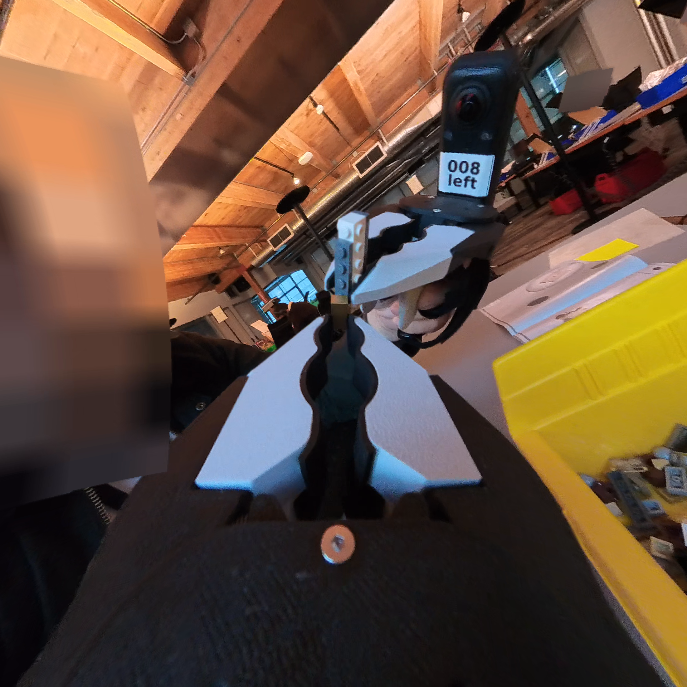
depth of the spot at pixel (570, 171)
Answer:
255 centimetres
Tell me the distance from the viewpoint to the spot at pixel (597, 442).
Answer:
19 centimetres
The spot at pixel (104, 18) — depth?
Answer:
187 centimetres
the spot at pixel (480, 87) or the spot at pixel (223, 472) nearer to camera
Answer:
the spot at pixel (223, 472)
